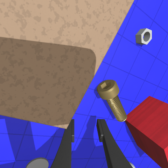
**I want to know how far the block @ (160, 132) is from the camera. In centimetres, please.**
I'd estimate 12 cm.

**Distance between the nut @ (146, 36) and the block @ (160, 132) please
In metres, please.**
Somewhere around 0.09 m.

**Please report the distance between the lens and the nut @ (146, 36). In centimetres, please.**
Approximately 12 cm.

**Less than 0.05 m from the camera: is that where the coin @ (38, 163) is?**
No

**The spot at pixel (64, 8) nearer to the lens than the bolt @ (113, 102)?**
Yes

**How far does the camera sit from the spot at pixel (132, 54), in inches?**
Depth: 5 in.

